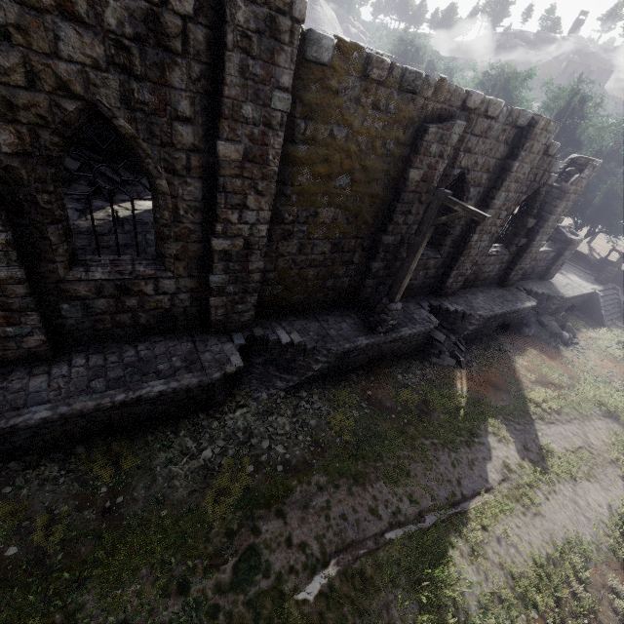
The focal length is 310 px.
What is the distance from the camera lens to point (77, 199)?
443 inches

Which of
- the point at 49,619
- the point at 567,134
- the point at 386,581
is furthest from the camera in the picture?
the point at 567,134

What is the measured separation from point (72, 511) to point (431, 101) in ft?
39.0

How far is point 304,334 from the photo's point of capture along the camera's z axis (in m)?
9.70

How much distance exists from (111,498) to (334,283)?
7.88m

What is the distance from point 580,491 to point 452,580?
5812 mm

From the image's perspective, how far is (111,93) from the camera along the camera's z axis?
494 cm

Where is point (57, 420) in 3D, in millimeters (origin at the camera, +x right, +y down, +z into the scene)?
(-4922, 2099, 6023)

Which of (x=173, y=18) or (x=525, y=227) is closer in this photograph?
(x=173, y=18)

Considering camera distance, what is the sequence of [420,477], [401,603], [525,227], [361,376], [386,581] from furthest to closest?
1. [525,227]
2. [361,376]
3. [420,477]
4. [386,581]
5. [401,603]

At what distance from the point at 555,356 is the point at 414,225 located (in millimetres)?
11399

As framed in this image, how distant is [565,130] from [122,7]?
40.1 metres

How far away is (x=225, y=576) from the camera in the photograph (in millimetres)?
5531

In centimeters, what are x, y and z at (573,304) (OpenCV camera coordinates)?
(1657, -46, 1975)

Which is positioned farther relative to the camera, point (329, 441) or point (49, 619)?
point (329, 441)

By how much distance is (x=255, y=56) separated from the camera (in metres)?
5.33

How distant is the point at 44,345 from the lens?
6633mm

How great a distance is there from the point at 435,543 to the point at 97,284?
30.6ft

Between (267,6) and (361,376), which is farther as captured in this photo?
(361,376)

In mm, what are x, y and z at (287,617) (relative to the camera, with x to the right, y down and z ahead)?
(-426, 5231, 5340)

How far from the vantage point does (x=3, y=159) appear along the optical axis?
4.81 m

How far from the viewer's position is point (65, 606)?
4.74m

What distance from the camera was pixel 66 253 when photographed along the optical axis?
610cm
